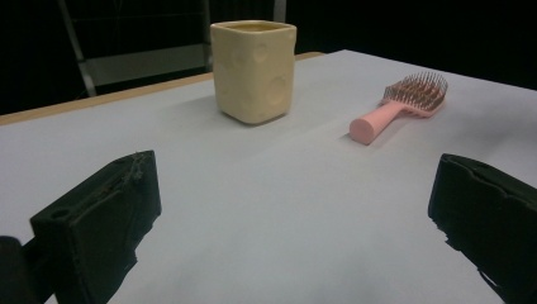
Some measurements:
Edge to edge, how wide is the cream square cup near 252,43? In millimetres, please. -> 98mm
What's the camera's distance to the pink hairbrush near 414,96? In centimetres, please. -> 37.4cm
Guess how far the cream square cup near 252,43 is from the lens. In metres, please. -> 0.286m
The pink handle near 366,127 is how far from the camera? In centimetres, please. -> 30.3cm
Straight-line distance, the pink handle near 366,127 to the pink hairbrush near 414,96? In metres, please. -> 0.126m
